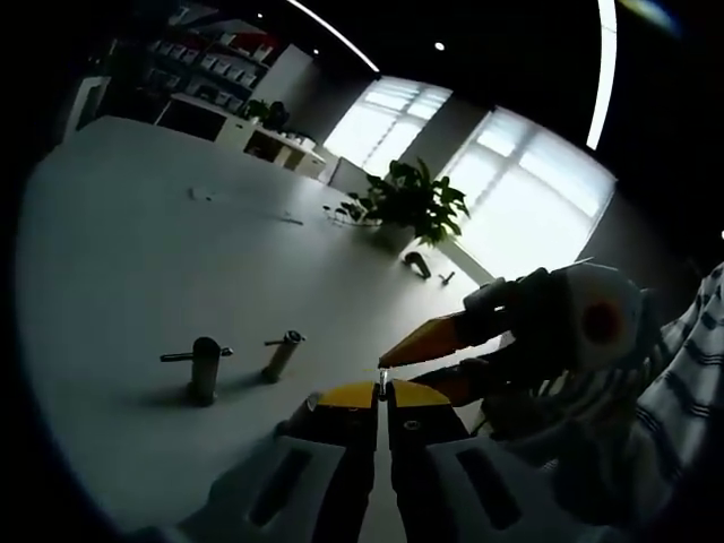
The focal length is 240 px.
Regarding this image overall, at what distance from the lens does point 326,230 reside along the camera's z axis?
65.4 cm

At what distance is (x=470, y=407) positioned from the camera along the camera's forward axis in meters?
0.356

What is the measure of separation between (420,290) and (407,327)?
0.279m

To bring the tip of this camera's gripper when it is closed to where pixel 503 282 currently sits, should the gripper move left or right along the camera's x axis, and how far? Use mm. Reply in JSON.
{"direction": "right", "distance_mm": 78}

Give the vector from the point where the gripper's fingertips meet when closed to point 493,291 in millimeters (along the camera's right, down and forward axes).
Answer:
(69, -49, 24)

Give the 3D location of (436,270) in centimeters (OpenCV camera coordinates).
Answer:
(28.2, -2.9, 115.5)

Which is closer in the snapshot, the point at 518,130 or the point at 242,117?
the point at 518,130

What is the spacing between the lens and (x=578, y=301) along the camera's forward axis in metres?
0.108

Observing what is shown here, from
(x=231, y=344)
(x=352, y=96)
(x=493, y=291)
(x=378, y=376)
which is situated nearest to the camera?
(x=493, y=291)

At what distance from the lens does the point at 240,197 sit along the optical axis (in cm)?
46.8

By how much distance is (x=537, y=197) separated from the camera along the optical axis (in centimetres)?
200.7

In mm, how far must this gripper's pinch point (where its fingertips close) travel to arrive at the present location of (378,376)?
200

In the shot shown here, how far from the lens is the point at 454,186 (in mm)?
2525

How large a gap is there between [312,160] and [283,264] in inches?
119.31

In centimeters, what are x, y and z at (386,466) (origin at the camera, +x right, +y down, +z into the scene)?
(0.8, 19.0, 18.5)

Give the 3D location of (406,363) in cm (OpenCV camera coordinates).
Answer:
(1.6, 4.9, 13.0)

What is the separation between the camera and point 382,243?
0.920m

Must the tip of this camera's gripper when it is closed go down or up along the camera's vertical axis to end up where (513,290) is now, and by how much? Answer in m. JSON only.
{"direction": "up", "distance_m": 0.050}

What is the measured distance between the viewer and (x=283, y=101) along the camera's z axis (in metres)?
3.833

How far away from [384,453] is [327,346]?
0.487 feet

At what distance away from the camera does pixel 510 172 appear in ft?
7.102

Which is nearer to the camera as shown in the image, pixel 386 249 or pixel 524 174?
pixel 386 249

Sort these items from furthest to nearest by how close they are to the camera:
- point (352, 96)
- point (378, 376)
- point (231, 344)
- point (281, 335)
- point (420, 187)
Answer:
1. point (352, 96)
2. point (420, 187)
3. point (378, 376)
4. point (281, 335)
5. point (231, 344)

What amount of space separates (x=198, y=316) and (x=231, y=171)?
56.1cm

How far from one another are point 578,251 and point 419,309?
2237 mm

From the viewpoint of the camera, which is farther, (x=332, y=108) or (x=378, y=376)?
(x=332, y=108)

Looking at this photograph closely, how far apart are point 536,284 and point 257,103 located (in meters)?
3.448
